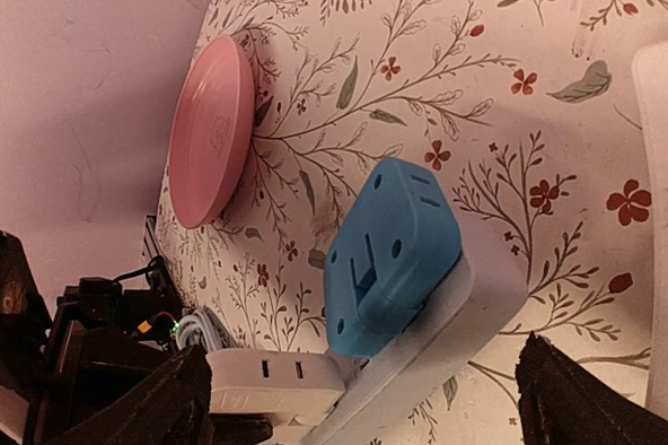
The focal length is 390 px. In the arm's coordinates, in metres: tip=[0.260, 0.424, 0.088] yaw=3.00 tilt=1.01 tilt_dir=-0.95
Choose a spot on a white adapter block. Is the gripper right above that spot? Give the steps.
White adapter block: at (291, 387)
Going straight down, the gripper lands at: (422, 351)
Offset right in the picture ≈ -0.038 m
Offset up in the picture ≈ -0.016 m
Picture right, in the arm's axes = (cos(yaw), sin(yaw)) = (cos(3.00), sin(3.00)) = (-0.990, 0.141)
Picture up, in the arm's axes = (-sin(yaw), cos(yaw)) = (-0.141, -0.990)
Move = offset right · picture right + offset up · picture up = -0.038 · (-0.990, 0.141) + (-0.016) · (-0.141, -0.990) = (0.040, 0.010) m
New position = tip + move = (0.260, 0.424) + (0.040, 0.010) = (0.300, 0.434) m
Distance to move = √(0.040² + 0.010²) = 0.041 m
Lined up (within 0.02 m)? 0.041 ≥ 0.02, so no
